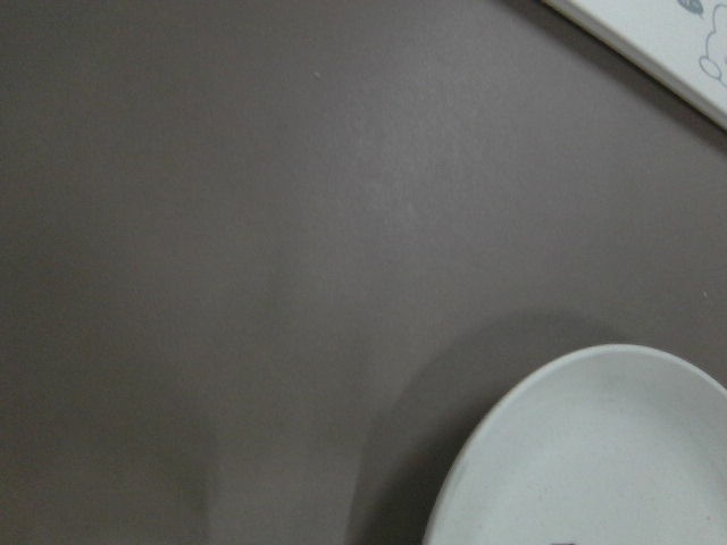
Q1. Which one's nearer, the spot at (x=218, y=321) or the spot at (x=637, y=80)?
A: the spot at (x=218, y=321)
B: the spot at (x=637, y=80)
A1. A: the spot at (x=218, y=321)

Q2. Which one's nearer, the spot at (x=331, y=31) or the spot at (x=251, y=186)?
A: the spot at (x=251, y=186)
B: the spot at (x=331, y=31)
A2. A: the spot at (x=251, y=186)

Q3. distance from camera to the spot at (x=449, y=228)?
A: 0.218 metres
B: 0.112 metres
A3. A: 0.218 metres

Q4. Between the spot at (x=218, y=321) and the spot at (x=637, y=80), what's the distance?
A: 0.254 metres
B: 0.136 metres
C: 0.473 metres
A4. A: 0.254 metres

